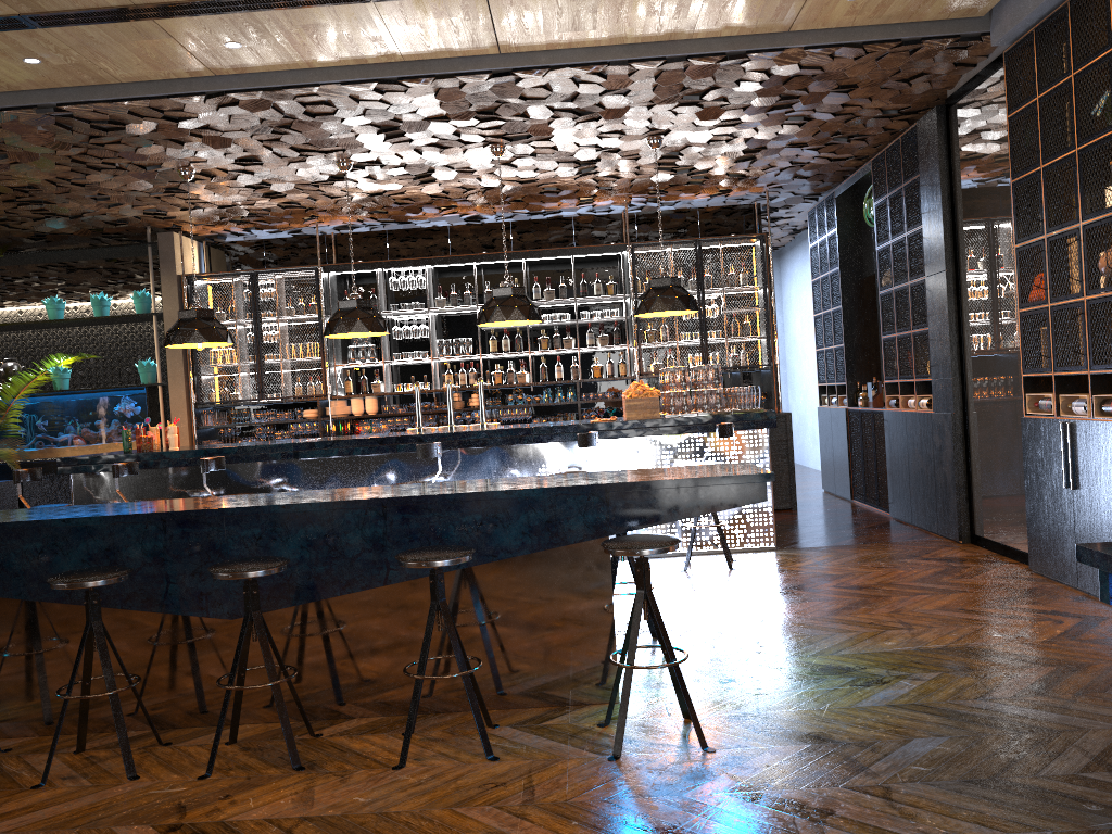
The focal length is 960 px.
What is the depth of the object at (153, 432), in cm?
854.1
